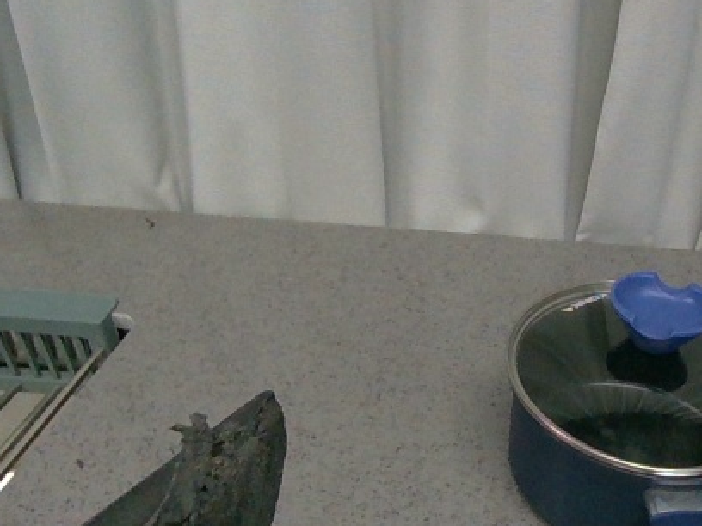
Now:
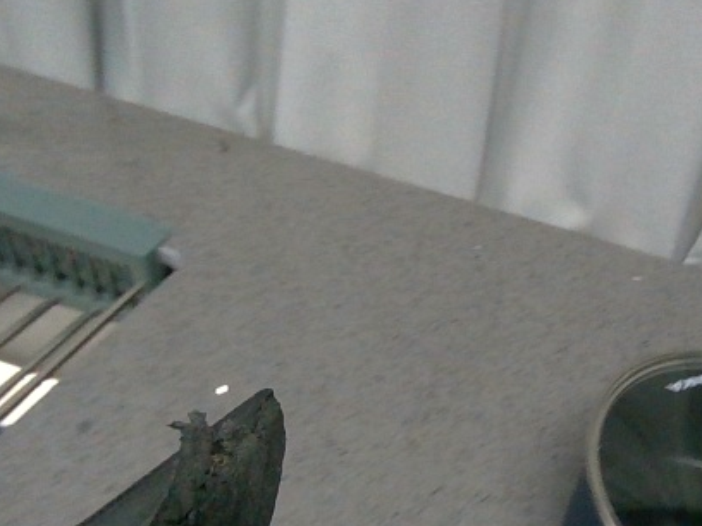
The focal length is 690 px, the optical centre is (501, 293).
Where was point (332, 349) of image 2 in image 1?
[286, 363]
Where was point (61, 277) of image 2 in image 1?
[19, 367]
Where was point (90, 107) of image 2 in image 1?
[16, 213]
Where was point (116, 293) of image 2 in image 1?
[74, 368]
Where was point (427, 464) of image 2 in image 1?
[387, 431]
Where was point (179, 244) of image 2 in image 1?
[128, 309]
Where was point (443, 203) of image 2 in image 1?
[358, 233]
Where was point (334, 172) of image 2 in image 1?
[256, 226]
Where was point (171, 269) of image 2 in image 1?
[125, 330]
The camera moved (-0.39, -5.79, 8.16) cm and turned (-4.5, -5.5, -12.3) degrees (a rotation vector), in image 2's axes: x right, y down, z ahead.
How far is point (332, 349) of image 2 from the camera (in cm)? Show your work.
In image 1: (286, 363)
Lens distortion: small
Corrected for the turn = (286, 363) rotated by (4.5, 5.5, 12.3) degrees = (353, 269)
Parallax in y = 269 - 349 = -80 px
Pixels from centre = 269 - 293 = -24 px
Depth = (focal length * move down - pixels from centre * move ahead) / parallax = (690 * (-5.79) - (-24) * 8.16) / (-80) = (-3995.1 - (-195.84)) / (-80) = -3799.26 / (-80) = 47.5 cm
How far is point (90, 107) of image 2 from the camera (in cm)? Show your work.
In image 1: (16, 213)
Lens distortion: too large to triangulate
Estimated depth: about 65.7 cm
